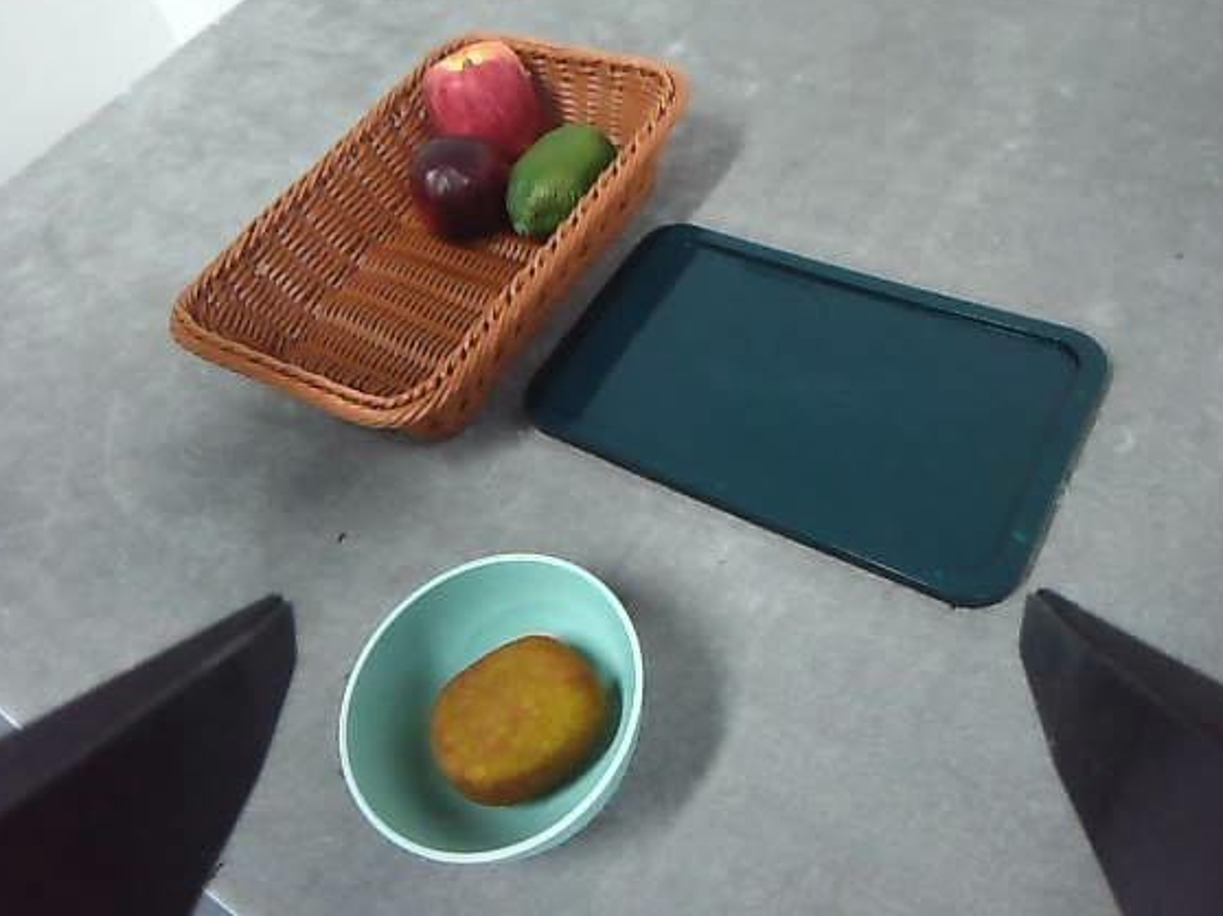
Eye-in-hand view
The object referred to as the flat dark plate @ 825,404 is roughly 0.270 m long.
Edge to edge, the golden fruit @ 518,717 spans 0.070 m.
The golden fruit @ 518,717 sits 0.391 m from the camera.
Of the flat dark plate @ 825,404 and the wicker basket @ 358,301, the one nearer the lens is the flat dark plate.
